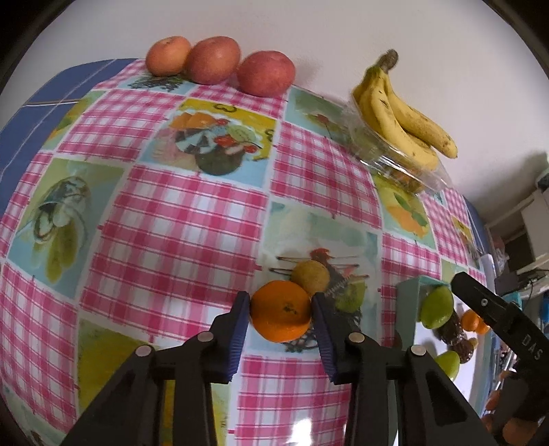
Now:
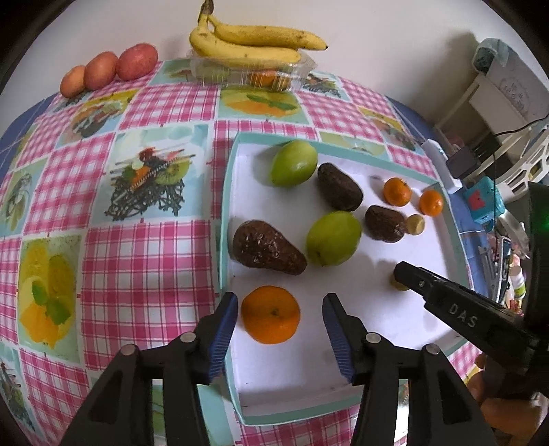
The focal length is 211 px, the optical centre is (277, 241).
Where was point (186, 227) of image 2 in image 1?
hidden
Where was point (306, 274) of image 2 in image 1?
hidden
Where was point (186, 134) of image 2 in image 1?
[359, 243]
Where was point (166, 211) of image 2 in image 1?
hidden
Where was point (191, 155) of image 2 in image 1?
[365, 275]
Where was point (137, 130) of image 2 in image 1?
[302, 209]
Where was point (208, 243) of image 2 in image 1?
hidden
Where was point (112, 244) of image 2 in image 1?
[288, 380]
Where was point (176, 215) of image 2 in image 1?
hidden
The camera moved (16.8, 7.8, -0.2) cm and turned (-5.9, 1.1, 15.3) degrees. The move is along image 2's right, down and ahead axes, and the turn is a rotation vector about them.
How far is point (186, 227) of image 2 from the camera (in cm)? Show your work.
In image 1: hidden, so can't triangulate
Depth by eye: about 16.0 cm
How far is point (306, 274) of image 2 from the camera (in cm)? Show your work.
In image 1: hidden, so can't triangulate
Depth by eye: about 16.7 cm
